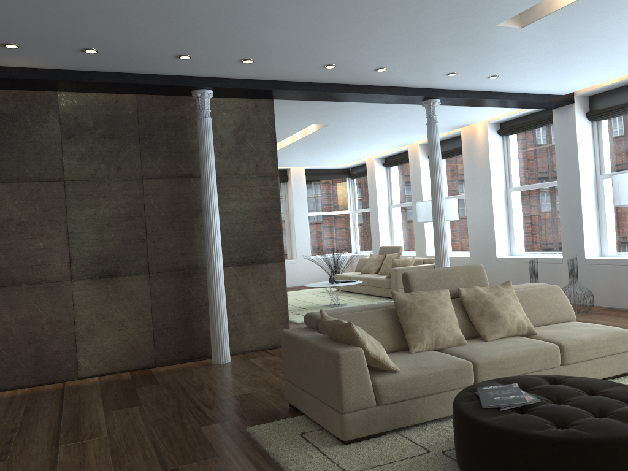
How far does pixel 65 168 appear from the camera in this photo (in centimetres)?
547

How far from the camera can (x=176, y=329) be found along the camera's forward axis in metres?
5.86

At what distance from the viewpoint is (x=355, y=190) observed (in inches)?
578

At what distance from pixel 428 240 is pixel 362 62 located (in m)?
6.34

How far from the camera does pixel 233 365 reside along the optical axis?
5.63 m

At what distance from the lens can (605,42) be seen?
5424 millimetres

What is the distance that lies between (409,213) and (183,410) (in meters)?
8.88

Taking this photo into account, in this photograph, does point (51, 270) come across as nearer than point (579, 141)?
Yes

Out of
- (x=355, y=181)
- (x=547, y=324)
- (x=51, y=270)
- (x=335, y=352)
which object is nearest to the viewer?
(x=335, y=352)

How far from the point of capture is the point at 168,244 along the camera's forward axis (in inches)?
230

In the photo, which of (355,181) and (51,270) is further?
(355,181)

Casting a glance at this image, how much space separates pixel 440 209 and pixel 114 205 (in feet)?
12.7

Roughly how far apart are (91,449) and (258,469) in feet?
4.07

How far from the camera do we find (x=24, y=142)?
5.33m

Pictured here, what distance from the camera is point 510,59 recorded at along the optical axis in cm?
578

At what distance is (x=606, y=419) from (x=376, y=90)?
4.74 m

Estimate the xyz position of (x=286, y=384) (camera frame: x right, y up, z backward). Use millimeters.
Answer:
(-210, -1123, -4089)

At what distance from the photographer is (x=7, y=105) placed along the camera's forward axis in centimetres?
528

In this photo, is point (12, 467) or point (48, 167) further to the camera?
point (48, 167)

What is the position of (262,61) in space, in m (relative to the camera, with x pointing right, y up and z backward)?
(-0.50, 1.68, -5.26)

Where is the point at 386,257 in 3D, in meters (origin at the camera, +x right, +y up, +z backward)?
(1.45, -0.44, -10.93)

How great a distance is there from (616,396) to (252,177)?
439 cm

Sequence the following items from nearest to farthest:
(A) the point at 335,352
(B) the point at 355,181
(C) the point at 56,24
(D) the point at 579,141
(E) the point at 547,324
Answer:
(A) the point at 335,352 → (C) the point at 56,24 → (E) the point at 547,324 → (D) the point at 579,141 → (B) the point at 355,181
